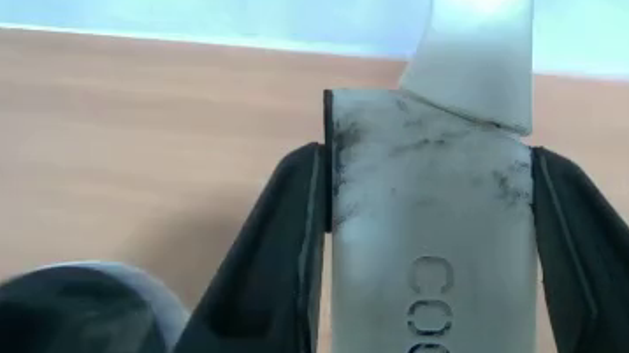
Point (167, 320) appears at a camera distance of thirty centimetres.
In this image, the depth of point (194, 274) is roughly fifty-one centimetres.
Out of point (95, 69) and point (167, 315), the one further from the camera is point (95, 69).
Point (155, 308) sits thirty-one centimetres from the camera.
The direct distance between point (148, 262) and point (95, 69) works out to thirty-two centimetres.
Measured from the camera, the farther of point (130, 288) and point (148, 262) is point (148, 262).
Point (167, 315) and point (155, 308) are one centimetre apart.
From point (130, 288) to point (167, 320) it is three centimetres.
